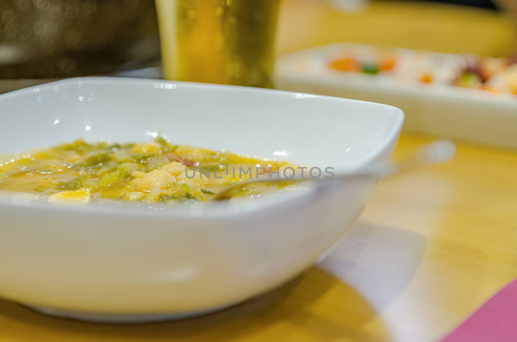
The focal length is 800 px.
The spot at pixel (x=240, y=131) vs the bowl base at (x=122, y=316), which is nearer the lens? the bowl base at (x=122, y=316)
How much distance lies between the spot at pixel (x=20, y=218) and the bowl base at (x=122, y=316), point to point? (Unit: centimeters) around 6.2 centimeters
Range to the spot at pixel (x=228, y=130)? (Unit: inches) around 17.9 inches
